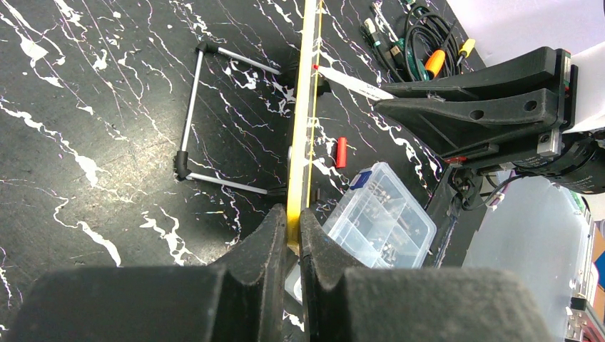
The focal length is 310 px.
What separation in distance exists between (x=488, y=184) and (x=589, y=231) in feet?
1.736

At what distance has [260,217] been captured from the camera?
1.114 feet

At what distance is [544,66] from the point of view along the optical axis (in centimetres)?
20.3

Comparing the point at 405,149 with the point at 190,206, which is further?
the point at 405,149

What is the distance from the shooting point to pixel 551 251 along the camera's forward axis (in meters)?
0.705

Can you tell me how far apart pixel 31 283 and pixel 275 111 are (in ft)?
0.909

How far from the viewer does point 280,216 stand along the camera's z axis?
0.126 meters

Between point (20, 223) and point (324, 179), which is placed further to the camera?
point (324, 179)

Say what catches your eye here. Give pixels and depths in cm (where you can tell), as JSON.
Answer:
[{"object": "wire stand", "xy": [191, 104]}, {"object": "red marker cap", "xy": [341, 152], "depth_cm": 40.9}]

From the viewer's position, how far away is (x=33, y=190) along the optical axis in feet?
0.788

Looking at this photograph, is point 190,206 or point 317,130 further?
point 317,130

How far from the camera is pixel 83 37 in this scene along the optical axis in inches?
10.92

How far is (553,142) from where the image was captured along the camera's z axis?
0.660 ft

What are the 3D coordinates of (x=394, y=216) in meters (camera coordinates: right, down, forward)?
(0.125, 0.055, 0.393)

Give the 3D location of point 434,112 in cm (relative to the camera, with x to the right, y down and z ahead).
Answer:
(10.9, -4.9, 24.4)

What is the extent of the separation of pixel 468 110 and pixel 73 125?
32.3 cm

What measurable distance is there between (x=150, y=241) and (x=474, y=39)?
2.498 ft

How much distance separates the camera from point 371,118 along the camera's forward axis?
460mm
